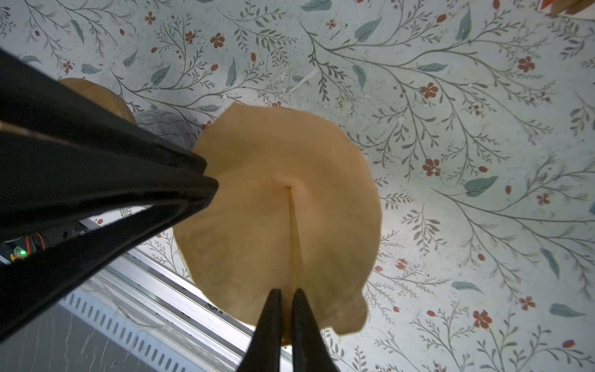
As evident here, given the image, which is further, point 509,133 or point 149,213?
point 509,133

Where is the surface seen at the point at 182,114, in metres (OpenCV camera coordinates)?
(-0.130, -0.078, 0.260)

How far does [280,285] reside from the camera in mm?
110

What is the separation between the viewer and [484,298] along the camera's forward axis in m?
0.223

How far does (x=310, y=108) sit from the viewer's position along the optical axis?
0.238 meters

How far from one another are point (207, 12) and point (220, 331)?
37.0 centimetres

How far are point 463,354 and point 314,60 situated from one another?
1.139ft

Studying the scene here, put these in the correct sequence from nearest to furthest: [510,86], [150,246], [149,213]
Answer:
[149,213]
[510,86]
[150,246]

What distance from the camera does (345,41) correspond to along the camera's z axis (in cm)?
22.9

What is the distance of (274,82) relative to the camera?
0.794 ft

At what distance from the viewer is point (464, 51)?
8.41 inches

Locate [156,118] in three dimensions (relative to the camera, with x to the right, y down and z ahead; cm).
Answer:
(-14.0, -6.3, 22.3)

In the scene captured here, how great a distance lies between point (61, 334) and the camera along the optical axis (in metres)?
0.301

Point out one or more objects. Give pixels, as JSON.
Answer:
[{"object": "coffee filter", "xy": [276, 225]}]

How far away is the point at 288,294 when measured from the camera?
0.333 feet

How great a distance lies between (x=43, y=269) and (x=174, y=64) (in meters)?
0.264

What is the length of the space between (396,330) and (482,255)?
0.394ft

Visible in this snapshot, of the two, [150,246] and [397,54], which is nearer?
[397,54]
